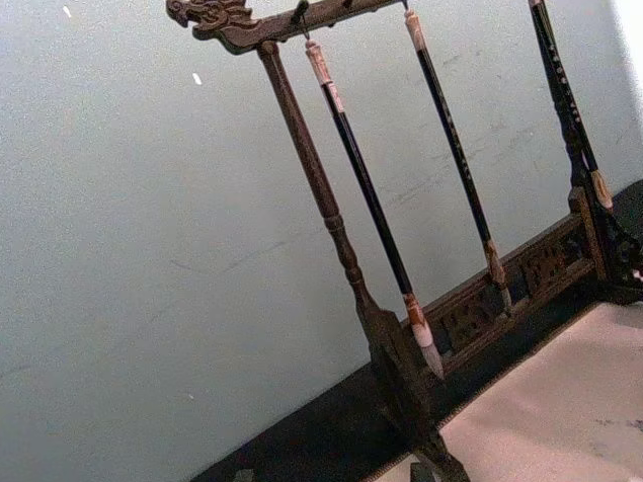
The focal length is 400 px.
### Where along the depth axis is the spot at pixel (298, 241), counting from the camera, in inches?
16.6 inches

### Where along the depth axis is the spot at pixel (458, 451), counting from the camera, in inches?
9.6 inches

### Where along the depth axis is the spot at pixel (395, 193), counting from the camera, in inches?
17.7 inches

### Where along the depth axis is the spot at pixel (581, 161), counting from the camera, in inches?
12.4 inches

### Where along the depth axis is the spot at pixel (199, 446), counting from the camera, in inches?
16.6 inches

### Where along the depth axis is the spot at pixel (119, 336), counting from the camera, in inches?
15.0 inches

